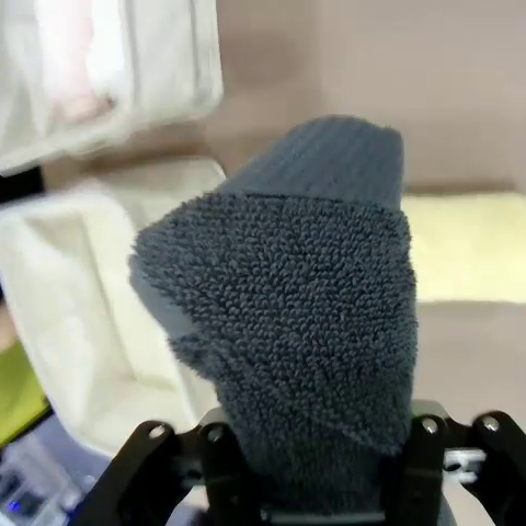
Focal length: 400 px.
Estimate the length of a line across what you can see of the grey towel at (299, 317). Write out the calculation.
True size ≈ 6.2 cm
Endpoints: (165, 330), (416, 307)
Apparent size = √((416 − 165)² + (330 − 307)²) = 252 px
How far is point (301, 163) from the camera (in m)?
0.10
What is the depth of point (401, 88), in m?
0.28
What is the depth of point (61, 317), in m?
0.38
